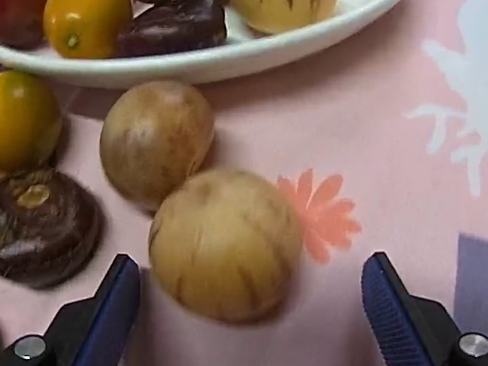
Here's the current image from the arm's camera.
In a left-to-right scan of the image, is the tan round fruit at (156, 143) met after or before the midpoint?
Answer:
before
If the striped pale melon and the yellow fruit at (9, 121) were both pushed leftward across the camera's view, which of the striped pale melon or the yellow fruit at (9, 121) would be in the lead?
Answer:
the yellow fruit
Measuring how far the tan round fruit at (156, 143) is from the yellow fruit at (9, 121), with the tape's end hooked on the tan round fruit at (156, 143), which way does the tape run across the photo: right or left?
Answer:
left
